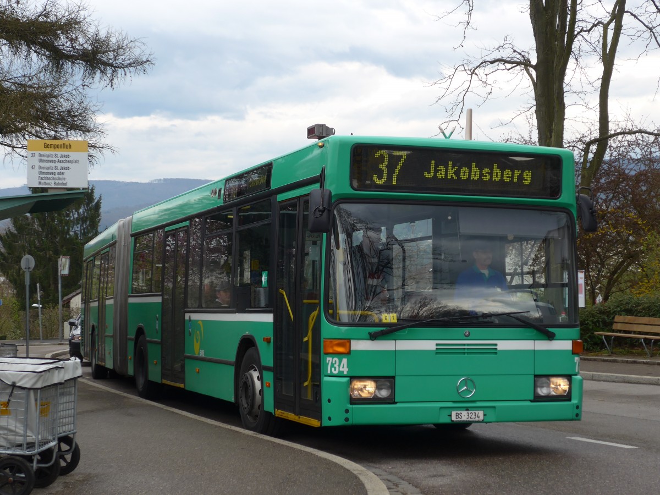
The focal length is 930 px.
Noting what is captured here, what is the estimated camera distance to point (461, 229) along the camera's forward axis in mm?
8648

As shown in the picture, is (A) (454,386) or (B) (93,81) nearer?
(A) (454,386)

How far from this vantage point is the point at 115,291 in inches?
701

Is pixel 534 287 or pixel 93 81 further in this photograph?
pixel 93 81

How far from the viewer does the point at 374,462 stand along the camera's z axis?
8531 mm

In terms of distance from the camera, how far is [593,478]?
746 cm

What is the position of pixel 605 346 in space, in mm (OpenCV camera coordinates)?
(7053, 2544, 23766)

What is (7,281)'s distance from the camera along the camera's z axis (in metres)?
72.5

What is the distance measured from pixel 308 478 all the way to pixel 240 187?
196 inches

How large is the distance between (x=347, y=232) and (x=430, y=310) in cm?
104

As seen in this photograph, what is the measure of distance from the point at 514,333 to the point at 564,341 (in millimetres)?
522

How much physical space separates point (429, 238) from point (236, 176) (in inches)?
150

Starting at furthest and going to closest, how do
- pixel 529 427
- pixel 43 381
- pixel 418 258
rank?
1. pixel 529 427
2. pixel 418 258
3. pixel 43 381

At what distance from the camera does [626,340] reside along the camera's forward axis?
76.2 feet

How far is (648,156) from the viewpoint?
3133 cm

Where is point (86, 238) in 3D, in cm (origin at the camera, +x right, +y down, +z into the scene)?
(-1946, -68, 7400)

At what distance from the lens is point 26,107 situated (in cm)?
1803

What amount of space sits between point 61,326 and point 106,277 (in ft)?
95.2

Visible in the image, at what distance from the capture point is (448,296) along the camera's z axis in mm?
8469

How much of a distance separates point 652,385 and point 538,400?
31.2ft

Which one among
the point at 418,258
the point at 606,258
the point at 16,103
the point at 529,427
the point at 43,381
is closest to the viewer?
the point at 43,381

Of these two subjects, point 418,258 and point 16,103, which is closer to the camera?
point 418,258

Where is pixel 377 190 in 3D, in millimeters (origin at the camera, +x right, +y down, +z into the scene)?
(440, -532, 8578)
